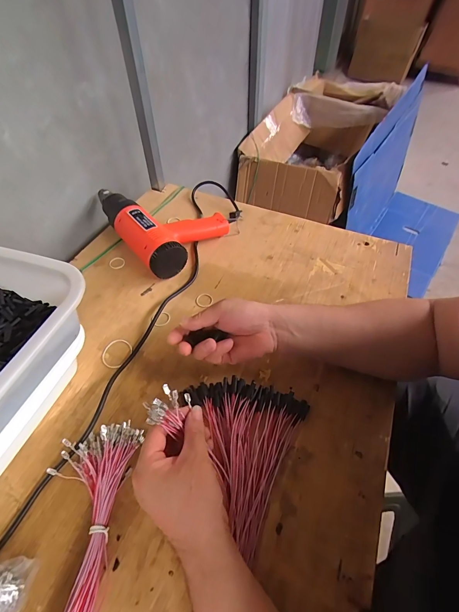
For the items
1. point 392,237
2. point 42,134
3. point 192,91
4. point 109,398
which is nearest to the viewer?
point 109,398

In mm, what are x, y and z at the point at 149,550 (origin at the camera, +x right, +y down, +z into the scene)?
(-84, 259, 326)

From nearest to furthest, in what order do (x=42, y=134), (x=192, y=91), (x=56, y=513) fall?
(x=56, y=513)
(x=42, y=134)
(x=192, y=91)

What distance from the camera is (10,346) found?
0.354 m

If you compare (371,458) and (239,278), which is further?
(239,278)

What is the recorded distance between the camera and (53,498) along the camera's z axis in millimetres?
355

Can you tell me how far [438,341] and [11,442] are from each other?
55.5 centimetres

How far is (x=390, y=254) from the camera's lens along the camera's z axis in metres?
0.605

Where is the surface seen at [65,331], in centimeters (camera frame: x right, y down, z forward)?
(-18.8, 2.9, 35.3)

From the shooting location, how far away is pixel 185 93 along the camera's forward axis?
3.008 ft

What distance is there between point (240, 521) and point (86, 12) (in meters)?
0.835

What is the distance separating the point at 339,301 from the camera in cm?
53.9

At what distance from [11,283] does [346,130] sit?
1.819 meters

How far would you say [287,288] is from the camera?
0.552 metres

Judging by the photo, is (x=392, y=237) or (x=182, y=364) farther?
(x=392, y=237)

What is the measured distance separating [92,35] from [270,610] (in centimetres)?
88.5

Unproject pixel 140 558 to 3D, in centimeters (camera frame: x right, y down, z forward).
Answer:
(-9.3, 26.4, 32.2)

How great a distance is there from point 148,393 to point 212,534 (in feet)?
0.679

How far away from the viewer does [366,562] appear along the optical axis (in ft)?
1.061

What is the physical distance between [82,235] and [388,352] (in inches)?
25.18

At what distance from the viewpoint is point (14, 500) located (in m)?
0.355

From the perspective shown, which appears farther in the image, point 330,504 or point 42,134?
point 42,134

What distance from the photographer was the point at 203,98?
0.992 m
